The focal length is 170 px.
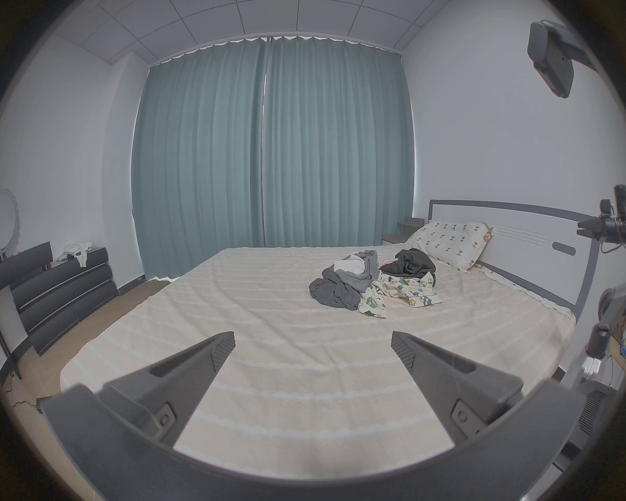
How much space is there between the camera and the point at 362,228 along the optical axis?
174.1 centimetres

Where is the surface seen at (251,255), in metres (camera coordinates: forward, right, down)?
(1.206, -0.444, 0.038)

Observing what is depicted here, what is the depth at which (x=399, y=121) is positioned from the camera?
1.489 m

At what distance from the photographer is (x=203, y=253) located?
5.258ft

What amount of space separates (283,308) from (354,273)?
313 millimetres

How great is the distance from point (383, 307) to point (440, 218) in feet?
4.294

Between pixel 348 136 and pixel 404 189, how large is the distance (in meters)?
0.865

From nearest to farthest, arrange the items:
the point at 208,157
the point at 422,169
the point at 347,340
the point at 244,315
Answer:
1. the point at 347,340
2. the point at 244,315
3. the point at 208,157
4. the point at 422,169

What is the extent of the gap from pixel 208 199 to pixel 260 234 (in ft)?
2.113

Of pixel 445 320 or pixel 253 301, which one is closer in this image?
pixel 445 320

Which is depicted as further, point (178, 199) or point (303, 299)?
point (178, 199)

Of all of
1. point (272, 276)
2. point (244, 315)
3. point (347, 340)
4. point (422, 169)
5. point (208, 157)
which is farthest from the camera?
point (422, 169)

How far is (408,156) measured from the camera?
160.4 centimetres

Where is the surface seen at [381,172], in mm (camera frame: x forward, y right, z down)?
(1640, 751, -842)

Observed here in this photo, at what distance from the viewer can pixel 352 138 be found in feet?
4.861

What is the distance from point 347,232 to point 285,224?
25.19 inches

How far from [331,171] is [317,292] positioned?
1.321 m

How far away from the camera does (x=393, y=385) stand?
0.887 feet

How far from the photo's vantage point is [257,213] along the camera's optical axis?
1561 mm

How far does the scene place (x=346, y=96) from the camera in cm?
136.8

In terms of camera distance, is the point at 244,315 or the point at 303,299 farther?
the point at 303,299

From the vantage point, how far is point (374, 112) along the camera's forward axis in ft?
4.746

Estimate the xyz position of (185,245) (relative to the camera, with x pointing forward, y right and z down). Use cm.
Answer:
(156.6, -136.5, -5.0)
